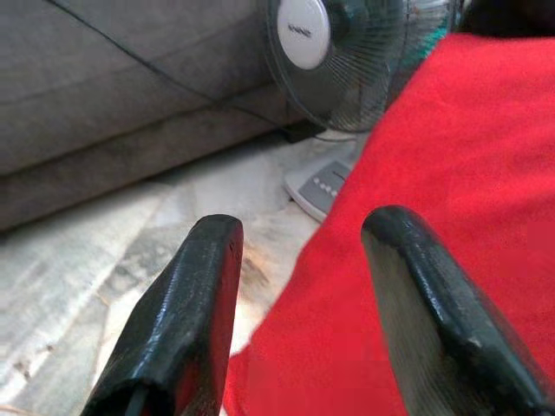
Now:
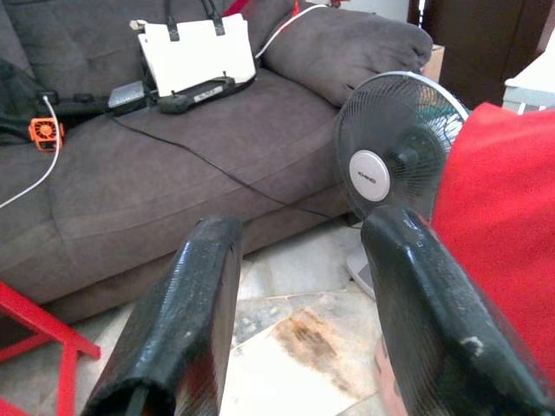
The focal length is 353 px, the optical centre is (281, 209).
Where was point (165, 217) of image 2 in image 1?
[22, 100]
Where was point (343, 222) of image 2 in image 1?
[284, 140]
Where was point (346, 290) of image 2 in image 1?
[284, 212]
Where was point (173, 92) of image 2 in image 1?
out of view
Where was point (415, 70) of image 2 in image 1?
out of view
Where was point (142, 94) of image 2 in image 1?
out of view
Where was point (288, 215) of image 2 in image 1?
[211, 118]
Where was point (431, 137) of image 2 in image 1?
out of view
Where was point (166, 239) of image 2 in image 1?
[31, 135]
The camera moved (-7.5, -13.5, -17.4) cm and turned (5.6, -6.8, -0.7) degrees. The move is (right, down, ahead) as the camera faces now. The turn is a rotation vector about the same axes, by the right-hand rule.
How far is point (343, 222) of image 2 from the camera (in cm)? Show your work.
Match in image 1: (284, 140)
Lens distortion: small
Corrected for the turn = (284, 140) rotated by (-5.6, 6.8, 0.7) degrees = (326, 175)
Disparity in y = 175 - 222 = -47 px
Pixels from centre = 175 - 209 = -34 px
Depth = (focal length × move down - pixels from centre × move ahead) / disparity = (353 × (-13.5) - (-34) × (-17.4)) / (-47) = (-4765.5 - 591.6) / (-47) = -5357.1 / (-47) = 114.0 cm
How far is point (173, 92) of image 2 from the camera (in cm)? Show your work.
Match in image 1: out of view, so can't triangulate
Depth ≈ 88.2 cm
